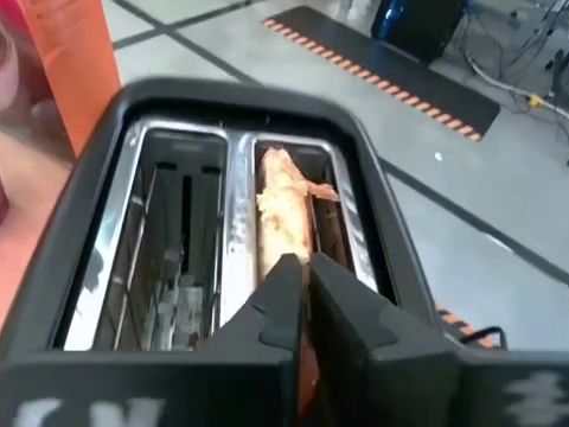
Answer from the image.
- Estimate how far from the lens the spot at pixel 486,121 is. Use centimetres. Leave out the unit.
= 209.0
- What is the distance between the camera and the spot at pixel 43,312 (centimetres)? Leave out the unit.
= 9.3
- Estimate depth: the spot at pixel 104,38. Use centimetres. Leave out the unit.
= 25.9
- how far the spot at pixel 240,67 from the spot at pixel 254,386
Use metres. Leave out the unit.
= 2.169
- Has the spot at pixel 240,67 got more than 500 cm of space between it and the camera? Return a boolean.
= false
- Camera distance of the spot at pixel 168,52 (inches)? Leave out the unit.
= 79.1
